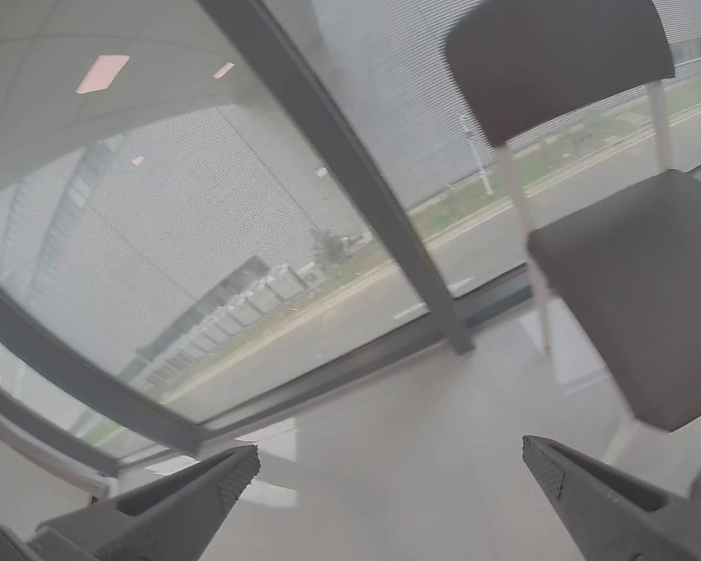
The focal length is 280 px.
**Let me know the depth of the point at <489, 305>. In mm, please. A rough figure will do. Write numbers in words.**
Eight hundred twenty-three millimetres.

**how much further is the point at <359, 520> than the point at <484, 117> from the cam
In mm, please. A rough figure will do. Write numbers in words.**
Two hundred forty-seven millimetres.

**The point at <444, 553> is how far from the camera? In mm, please. A rough figure will do. Write numbers in words.**
Four hundred fifty-five millimetres.

